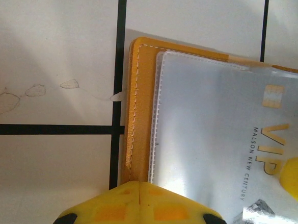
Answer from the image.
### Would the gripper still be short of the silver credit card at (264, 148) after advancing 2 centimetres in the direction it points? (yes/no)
yes

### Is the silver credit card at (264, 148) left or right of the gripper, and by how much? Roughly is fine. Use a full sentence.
The lateral move that lines the hand up with the silver credit card at (264, 148) is 8 centimetres right.

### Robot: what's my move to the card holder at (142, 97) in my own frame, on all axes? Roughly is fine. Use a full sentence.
In the tool frame, the card holder at (142, 97) is offset from the fingertips by 0 centimetres right, 4 centimetres up and 2 centimetres forward.

